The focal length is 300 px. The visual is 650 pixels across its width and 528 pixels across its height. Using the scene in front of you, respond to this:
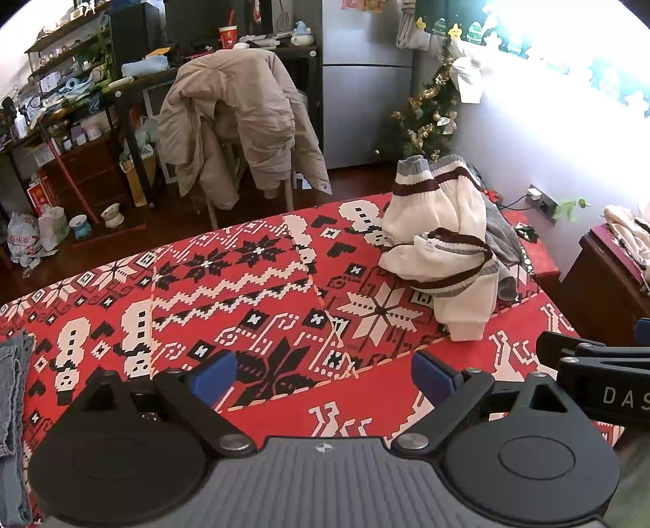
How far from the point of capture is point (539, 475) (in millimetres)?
40

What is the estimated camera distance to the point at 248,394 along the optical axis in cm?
29.1

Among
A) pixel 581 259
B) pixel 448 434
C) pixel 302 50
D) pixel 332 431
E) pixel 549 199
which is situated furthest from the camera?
pixel 302 50

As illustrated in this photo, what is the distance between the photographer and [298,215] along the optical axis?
49.8 centimetres

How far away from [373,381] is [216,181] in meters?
1.00

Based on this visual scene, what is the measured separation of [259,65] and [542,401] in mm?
988

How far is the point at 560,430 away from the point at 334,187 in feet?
5.10

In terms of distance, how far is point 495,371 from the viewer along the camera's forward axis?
29.6cm

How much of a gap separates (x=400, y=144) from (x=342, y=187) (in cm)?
38.1

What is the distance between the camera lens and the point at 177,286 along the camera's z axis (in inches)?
15.51

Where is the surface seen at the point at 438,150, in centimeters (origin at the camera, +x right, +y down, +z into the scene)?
(56.4, -65.6, 132.3)

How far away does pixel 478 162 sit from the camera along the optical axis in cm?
119.0

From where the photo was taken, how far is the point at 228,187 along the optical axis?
1102 millimetres

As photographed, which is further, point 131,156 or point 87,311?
point 131,156

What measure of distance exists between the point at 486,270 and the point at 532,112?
1007mm

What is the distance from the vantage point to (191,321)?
35.3cm

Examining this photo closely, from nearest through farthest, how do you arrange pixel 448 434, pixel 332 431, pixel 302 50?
pixel 448 434 < pixel 332 431 < pixel 302 50

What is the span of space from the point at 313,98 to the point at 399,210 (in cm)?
125.2

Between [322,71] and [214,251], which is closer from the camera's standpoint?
[214,251]

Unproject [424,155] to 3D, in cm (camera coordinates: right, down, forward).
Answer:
(48.8, -62.5, 133.4)

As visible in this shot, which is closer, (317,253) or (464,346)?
(464,346)

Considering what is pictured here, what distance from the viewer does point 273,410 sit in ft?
0.92

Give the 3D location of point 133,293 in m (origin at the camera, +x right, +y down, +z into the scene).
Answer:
(-0.283, 0.015, 0.383)
